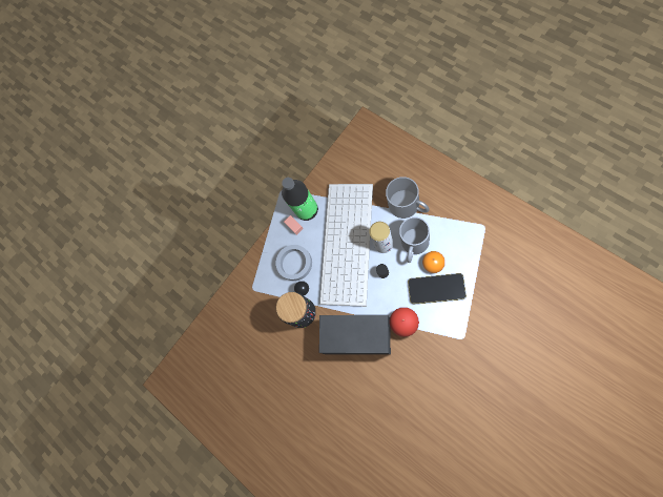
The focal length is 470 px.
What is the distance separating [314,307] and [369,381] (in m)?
0.25

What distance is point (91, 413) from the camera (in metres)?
2.35

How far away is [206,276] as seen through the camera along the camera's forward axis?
7.965 ft

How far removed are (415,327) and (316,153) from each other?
4.874ft

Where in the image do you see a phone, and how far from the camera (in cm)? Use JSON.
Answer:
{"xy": [436, 288], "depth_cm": 127.3}

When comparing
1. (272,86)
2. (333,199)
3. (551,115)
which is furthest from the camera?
(272,86)

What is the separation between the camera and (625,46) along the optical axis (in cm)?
232.0

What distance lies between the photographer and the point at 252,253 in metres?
1.41

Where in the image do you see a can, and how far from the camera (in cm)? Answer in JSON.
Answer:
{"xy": [381, 236], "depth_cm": 120.8}

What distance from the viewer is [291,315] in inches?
47.92

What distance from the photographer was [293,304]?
122.4 centimetres

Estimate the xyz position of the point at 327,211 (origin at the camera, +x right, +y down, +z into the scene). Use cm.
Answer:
(-1.2, -10.7, 138.4)

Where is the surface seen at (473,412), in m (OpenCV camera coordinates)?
(0.354, 0.410, 1.185)

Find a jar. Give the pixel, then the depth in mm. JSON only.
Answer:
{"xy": [295, 309], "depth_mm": 1219}

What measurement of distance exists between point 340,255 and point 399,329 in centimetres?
27.0

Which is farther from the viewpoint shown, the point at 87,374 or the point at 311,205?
the point at 87,374

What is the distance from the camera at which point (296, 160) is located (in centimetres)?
250.3

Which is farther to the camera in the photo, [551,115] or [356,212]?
[551,115]

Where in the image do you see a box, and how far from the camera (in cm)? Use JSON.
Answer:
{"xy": [355, 334], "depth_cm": 121.0}

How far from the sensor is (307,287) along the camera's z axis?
1.32 metres

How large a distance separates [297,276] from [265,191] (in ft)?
4.06
